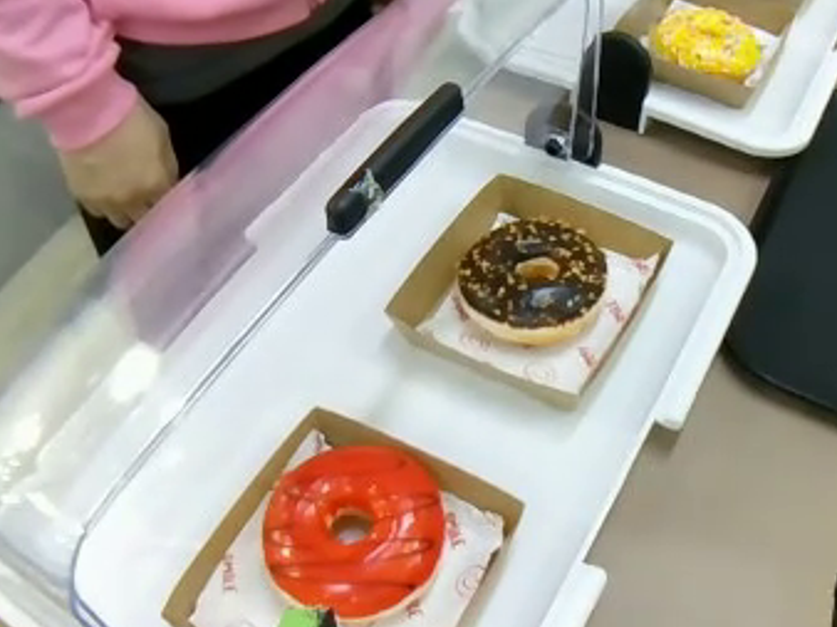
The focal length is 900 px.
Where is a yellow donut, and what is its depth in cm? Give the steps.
Pixel: (711, 40)
Edge pixels: (656, 28), (760, 51)
Apparent span = √((760 - 656)² + (51 - 28)²) = 107 px
Physical span ≈ 9.0 cm
Depth = focal length × physical span / apparent span = 900 × 9.0 / 107 = 75.7 cm
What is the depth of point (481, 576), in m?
0.444
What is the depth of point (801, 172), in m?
0.672
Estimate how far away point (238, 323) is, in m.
0.309
